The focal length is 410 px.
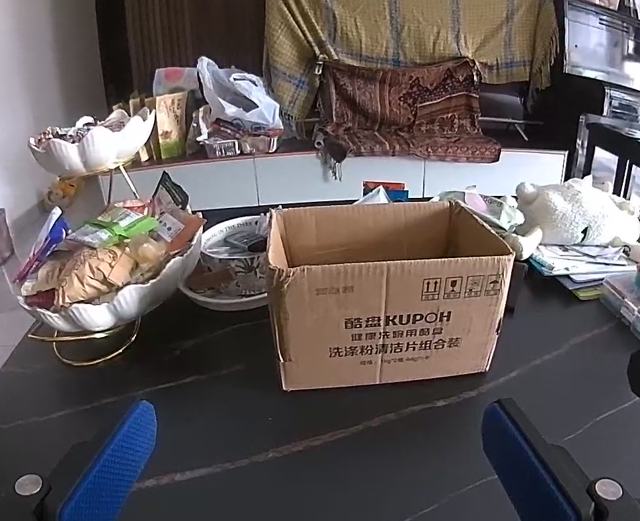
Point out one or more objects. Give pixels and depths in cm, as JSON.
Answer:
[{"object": "black marble table", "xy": [317, 487], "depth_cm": 32.1}, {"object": "open cardboard box", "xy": [386, 316], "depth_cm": 37.8}, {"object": "patterned bowl", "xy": [229, 275], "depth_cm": 55.9}]

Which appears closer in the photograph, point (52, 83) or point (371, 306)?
point (371, 306)

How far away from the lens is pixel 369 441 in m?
0.364

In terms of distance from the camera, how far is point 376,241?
0.491m

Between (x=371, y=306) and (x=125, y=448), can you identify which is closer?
(x=125, y=448)

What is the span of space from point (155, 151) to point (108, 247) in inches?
48.38

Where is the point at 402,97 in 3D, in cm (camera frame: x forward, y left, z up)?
(160.0, -34.4, 68.6)

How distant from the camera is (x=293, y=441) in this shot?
1.207 ft

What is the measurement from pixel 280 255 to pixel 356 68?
133.1cm

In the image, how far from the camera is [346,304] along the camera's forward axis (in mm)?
369

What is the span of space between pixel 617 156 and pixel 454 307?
1.994 metres

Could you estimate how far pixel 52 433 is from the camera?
0.362 meters

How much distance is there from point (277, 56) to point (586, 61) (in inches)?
55.12

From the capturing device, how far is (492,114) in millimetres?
1656

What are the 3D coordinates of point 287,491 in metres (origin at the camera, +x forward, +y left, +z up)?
(0.319, 0.029, -0.203)

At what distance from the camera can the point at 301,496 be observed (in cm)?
31.4

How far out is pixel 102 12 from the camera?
2.948m
